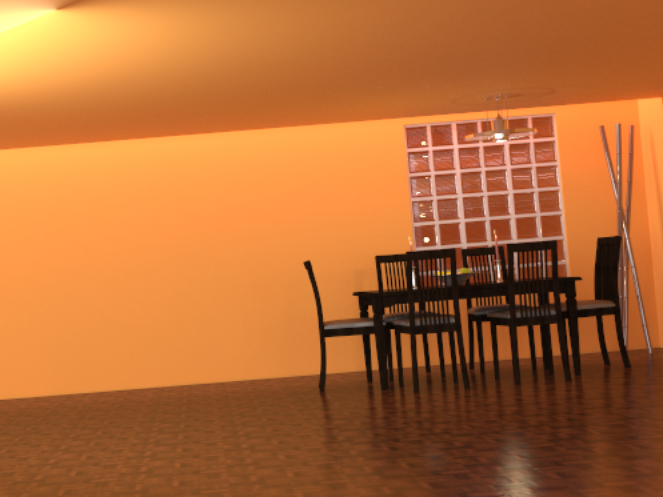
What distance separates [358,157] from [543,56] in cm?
256

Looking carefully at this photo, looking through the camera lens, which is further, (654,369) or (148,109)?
(654,369)

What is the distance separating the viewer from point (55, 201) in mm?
8218

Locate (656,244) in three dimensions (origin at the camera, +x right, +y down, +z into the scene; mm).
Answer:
(2253, -30, 8576)

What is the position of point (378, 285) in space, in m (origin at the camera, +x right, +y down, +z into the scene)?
(0.30, 0.25, 7.95)

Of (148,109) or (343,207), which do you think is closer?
(148,109)

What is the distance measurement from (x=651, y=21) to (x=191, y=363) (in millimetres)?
4159

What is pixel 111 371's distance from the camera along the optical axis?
8233 millimetres

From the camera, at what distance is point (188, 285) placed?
8.31 m

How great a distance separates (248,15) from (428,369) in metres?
4.02

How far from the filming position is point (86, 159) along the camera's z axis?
825 cm

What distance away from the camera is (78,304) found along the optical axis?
822cm

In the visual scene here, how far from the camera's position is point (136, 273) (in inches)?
325

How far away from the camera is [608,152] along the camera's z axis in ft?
27.6

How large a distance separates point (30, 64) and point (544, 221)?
183 inches

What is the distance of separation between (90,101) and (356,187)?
2778 mm

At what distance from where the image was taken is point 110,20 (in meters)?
4.28

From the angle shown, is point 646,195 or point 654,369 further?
point 646,195

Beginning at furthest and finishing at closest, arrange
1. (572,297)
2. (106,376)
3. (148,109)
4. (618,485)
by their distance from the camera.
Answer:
1. (106,376)
2. (572,297)
3. (148,109)
4. (618,485)

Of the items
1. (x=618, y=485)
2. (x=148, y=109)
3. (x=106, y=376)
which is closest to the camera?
(x=618, y=485)

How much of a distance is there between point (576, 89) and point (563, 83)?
15.2 inches

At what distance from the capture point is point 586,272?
863cm

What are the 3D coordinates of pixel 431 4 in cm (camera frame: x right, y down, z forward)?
(38, -93, 458)
